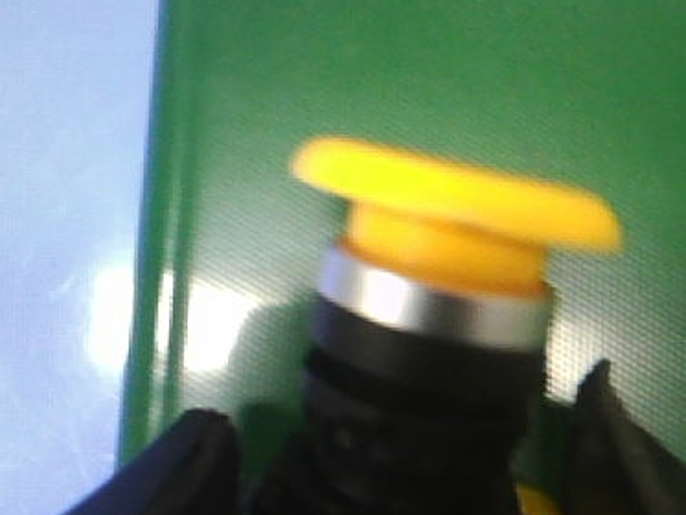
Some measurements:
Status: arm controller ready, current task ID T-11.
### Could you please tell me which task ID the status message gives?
The task ID given is T-11.

### Length of the straight line joining the spot located at (418, 398) and the surface at (284, 127)? [inches] Return JSON.
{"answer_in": 2.4}

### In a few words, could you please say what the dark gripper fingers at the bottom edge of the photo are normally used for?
Grasping and holding objects

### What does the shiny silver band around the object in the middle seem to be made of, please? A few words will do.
Shiny metal, it seems

### What's the camera depth reading for the spot located at (418, 398)? [inches] Return JSON.
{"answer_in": 4.0}

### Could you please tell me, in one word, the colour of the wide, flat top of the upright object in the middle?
Yellow

### Estimate depth: the surface at (72, 486). [inches] Return JSON.
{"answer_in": 6.3}

